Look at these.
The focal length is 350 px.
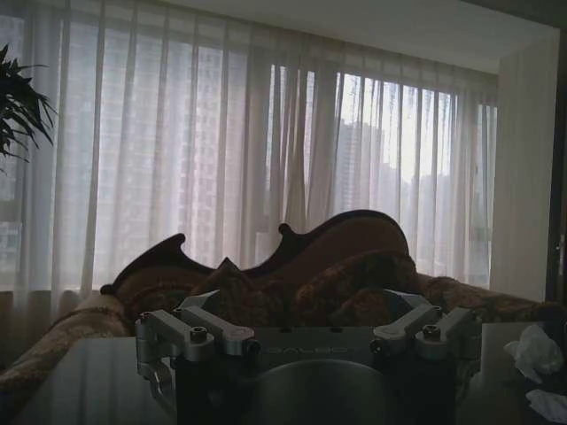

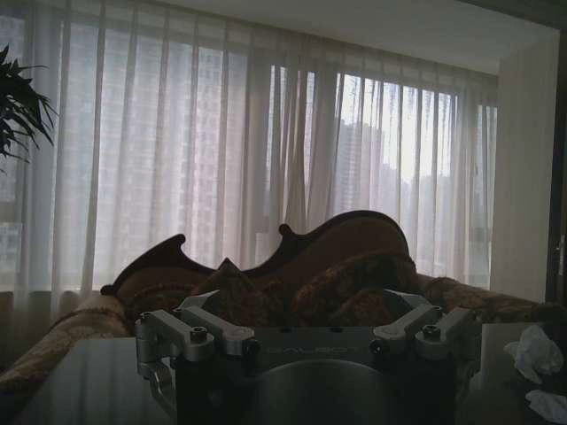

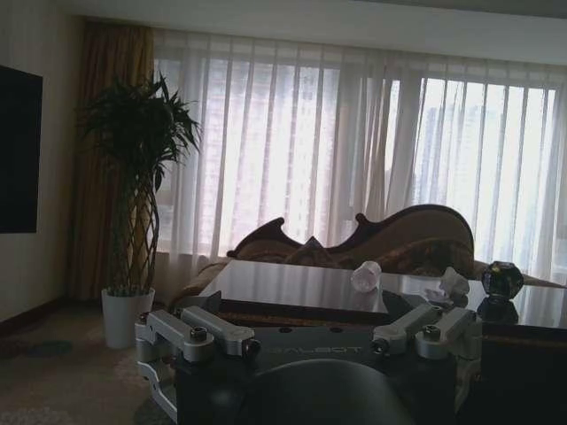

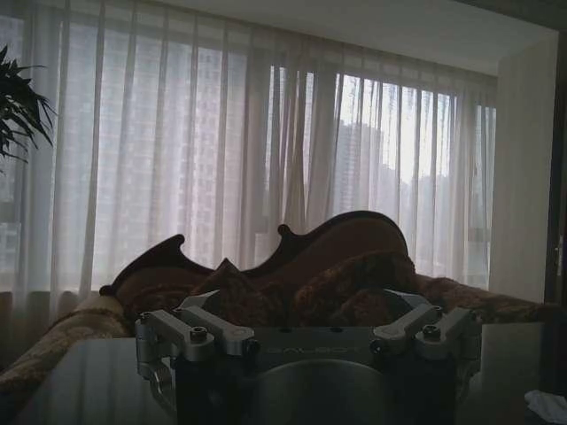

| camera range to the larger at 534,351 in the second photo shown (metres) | 0.48 |
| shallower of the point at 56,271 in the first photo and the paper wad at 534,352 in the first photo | paper wad at 534,352 in the first photo |
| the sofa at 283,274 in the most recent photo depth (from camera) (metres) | 1.86 |
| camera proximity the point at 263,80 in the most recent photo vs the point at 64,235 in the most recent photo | point at 64,235 in the most recent photo |
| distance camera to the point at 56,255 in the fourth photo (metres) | 2.09 |
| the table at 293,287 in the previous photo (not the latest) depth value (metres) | 0.85 |
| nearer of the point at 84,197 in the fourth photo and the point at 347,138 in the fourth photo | point at 84,197 in the fourth photo |
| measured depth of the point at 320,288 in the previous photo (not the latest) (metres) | 0.86 |
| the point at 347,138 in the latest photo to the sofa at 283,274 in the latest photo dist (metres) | 1.32 |
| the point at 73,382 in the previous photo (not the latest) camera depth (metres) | 1.77 |
